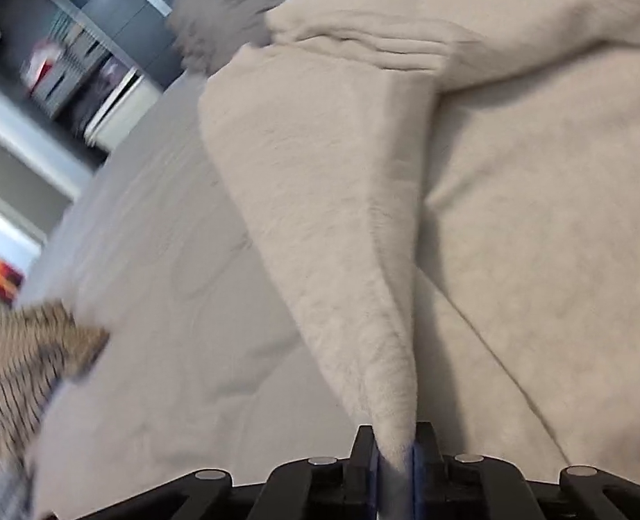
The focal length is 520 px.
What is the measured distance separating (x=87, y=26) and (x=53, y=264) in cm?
167.9

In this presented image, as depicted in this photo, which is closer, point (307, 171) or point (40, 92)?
point (307, 171)

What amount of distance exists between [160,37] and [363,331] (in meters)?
2.55

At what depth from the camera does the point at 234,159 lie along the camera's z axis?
1.176 feet

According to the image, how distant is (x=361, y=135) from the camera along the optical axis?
25.0 cm

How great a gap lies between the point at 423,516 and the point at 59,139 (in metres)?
2.67

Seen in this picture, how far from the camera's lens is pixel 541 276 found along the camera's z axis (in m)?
0.16

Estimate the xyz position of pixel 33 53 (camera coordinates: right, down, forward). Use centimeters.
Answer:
(-164.0, -118.2, 243.0)

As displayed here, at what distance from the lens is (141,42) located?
228.4 centimetres

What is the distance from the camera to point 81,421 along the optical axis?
39.3 centimetres

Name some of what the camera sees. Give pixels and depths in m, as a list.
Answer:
- sleeve [355, 282]: 0.179 m
- grey bed [168, 296]: 0.401 m
- cream fleece sweater [605, 185]: 0.167 m
- striped garment [1, 393]: 0.490 m

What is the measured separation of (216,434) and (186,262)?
0.649 feet

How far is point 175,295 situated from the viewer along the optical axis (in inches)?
15.44

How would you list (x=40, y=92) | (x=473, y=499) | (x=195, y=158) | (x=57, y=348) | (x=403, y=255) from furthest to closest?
(x=40, y=92) → (x=195, y=158) → (x=57, y=348) → (x=403, y=255) → (x=473, y=499)

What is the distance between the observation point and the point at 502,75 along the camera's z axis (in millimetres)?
241

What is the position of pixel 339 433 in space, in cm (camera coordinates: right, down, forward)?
(0.6, 6.7, 19.3)

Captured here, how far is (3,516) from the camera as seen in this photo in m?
0.37

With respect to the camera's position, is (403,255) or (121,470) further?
(121,470)
